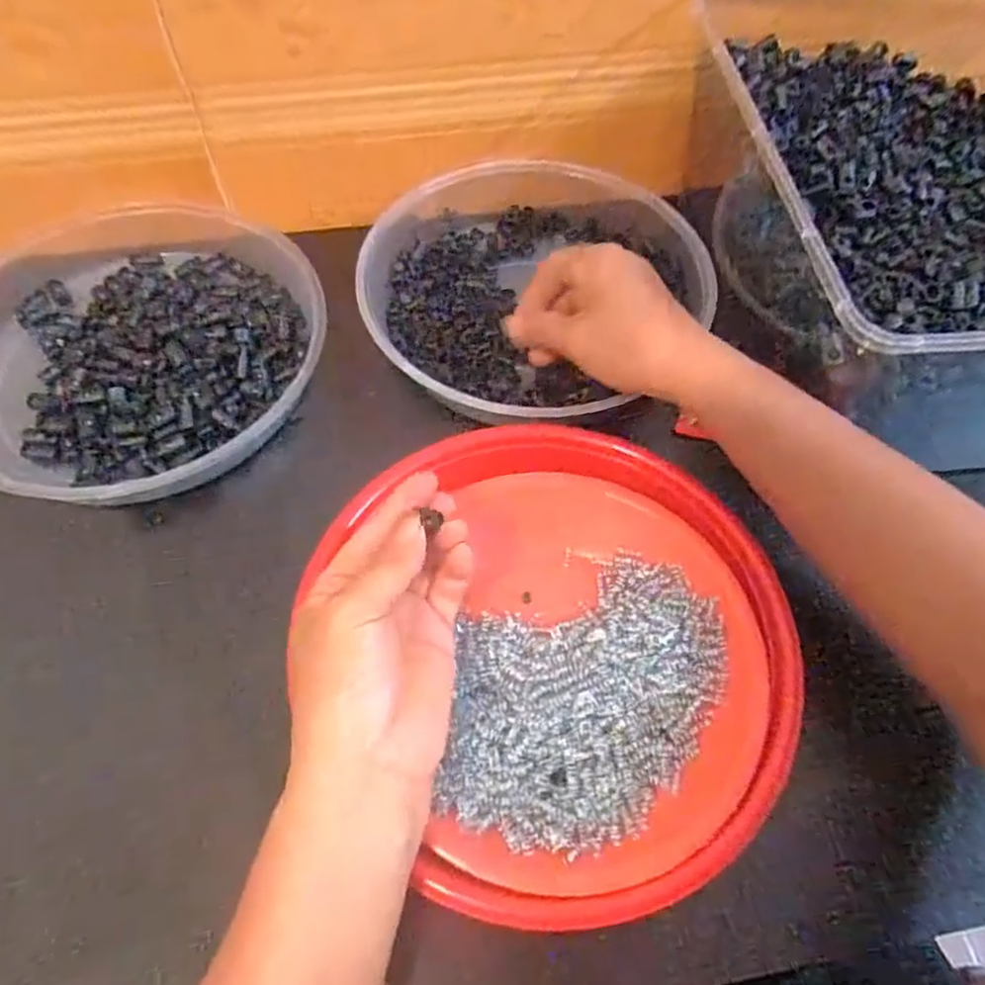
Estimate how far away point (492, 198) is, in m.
0.439
